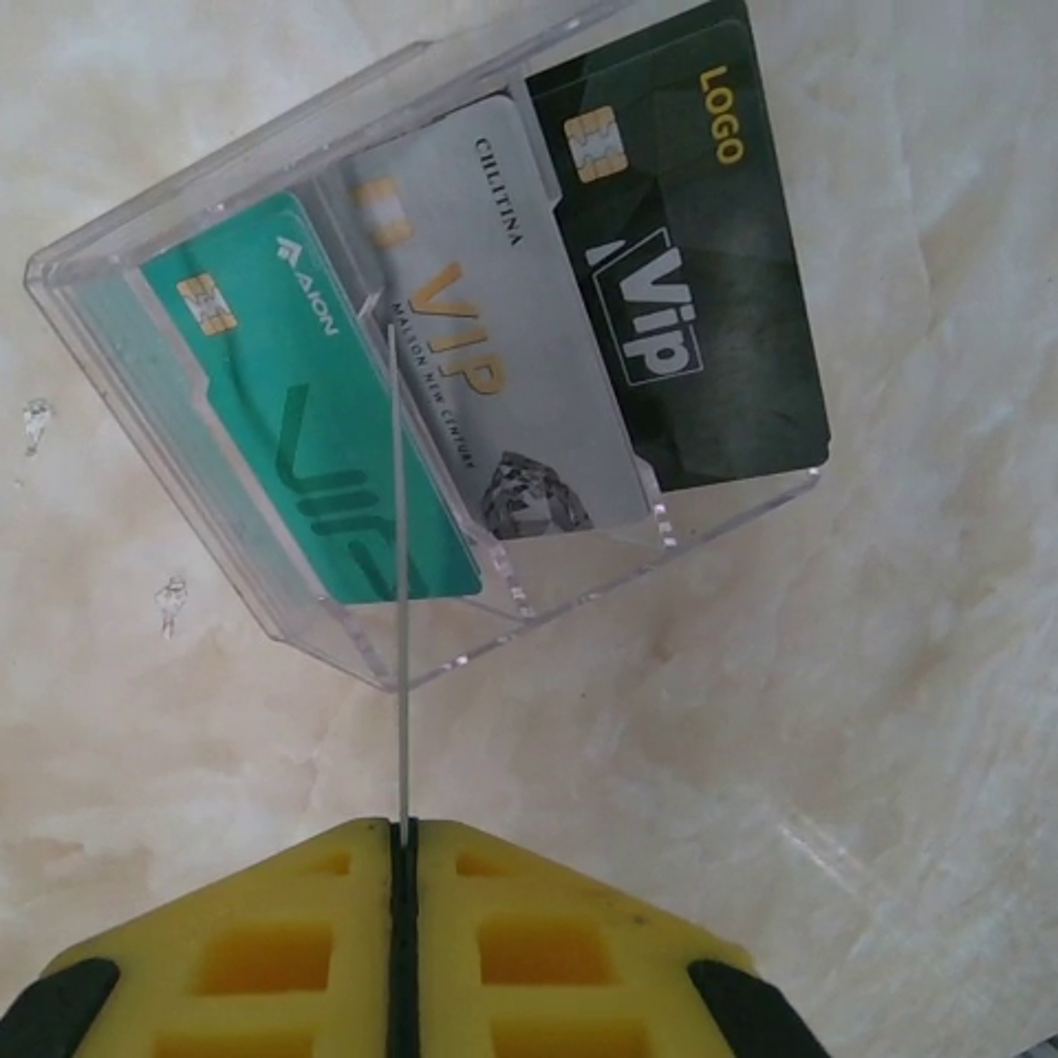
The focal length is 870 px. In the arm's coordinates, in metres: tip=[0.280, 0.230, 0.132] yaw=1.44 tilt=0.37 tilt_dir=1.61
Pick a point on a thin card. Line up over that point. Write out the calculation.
Thin card: pixel (673, 214)
Where the gripper would land: (209, 502)
Error right in the image ≈ 0.065 m
Error up in the image ≈ 0.063 m
Image right, in the arm's axes = (cos(yaw), sin(yaw)) = (cos(1.44), sin(1.44)) = (0.130, 0.991)
Image up, in the arm's axes = (-sin(yaw), cos(yaw)) = (-0.991, 0.130)
Move = error right · image right + error up · image up = 0.065 · (0.130, 0.991) + 0.063 · (-0.991, 0.130) = (-0.054, 0.073) m
Goal = tip + move = (0.280, 0.230) + (-0.054, 0.073) = (0.226, 0.303) m
Distance to move = √((-0.054)² + 0.073²) = 0.091 m
Lined up already (within 0.02 m)? 0.091 ≥ 0.02, so no
